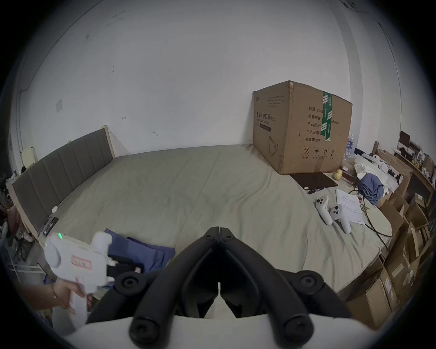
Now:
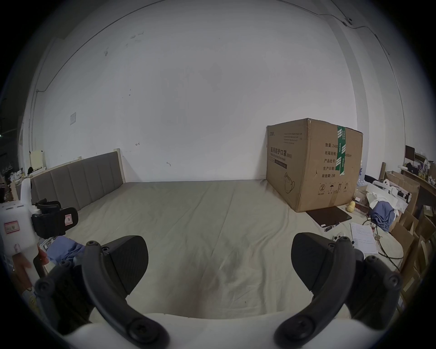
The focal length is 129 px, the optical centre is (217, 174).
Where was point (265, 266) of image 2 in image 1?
[242, 221]
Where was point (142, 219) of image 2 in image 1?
[130, 186]
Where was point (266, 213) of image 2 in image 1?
[248, 173]
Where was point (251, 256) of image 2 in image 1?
[230, 212]
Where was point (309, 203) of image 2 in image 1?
[293, 165]
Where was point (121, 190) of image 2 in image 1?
[111, 165]
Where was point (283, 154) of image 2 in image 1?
[267, 118]
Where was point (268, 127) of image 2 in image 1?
[253, 92]
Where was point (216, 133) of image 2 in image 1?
[201, 99]
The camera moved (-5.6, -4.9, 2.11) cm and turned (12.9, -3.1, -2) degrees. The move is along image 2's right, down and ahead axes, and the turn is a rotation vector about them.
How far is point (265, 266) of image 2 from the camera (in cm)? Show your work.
In image 1: (242, 221)
Lens distortion: too large to triangulate
Estimated depth ≈ 32.4 cm
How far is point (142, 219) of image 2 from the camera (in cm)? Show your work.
In image 1: (130, 186)
Lens distortion: too large to triangulate
Estimated depth ≈ 57.7 cm
